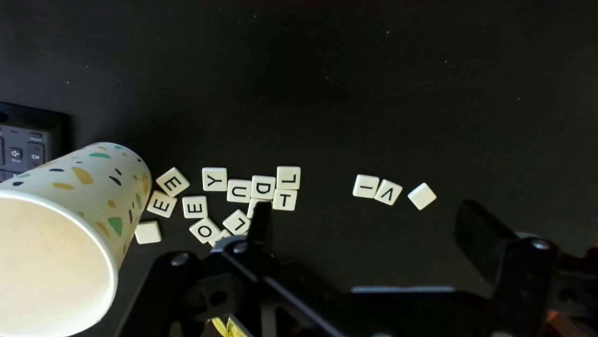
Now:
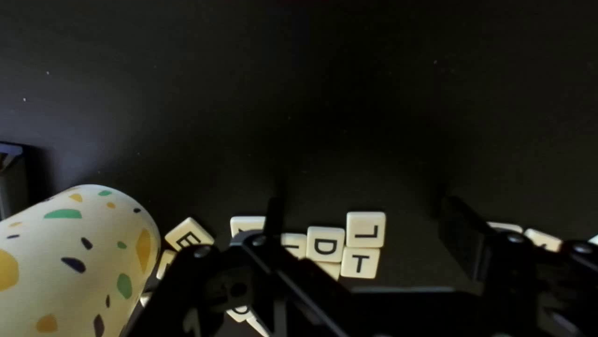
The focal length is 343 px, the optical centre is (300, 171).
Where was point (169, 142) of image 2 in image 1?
[165, 115]
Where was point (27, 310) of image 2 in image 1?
[99, 193]
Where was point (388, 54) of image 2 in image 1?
[301, 70]
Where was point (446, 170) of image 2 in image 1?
[335, 141]
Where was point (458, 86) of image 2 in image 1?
[340, 91]
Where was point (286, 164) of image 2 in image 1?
[240, 133]
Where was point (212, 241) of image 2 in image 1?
[188, 184]
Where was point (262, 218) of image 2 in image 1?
[223, 168]
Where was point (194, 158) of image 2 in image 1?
[180, 126]
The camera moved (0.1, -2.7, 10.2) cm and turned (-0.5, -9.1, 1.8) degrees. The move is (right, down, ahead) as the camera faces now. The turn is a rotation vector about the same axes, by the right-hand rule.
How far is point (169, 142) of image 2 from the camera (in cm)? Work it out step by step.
Same point in image 1: (165, 115)
Lens distortion: small
With the camera's turn undone = (165, 115) rotated by (0.5, 9.1, -1.8) degrees = (223, 118)
Parallax in x = 223 - 169 = 54 px
Pixels from centre = 223 - 300 = -77 px
Depth = (focal length * move right - pixels from centre * move ahead) / parallax = (343 * 0.1 - (-77) * 10.2) / 54 = (34.3 - (-785.4)) / 54 = 819.7 / 54 = 15.2 cm
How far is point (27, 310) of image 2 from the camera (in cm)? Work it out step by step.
Same point in image 1: (99, 193)
Lens distortion: small
With the camera's turn undone = (99, 193) rotated by (0.5, 9.1, -1.8) degrees = (167, 193)
Parallax in x = 167 - 27 = 140 px
Pixels from centre = 167 - 300 = -133 px
Depth = (focal length * move right - pixels from centre * move ahead) / parallax = (343 * 0.1 - (-133) * 10.2) / 140 = (34.3 - (-1356.6)) / 140 = 1390.9 / 140 = 9.9 cm
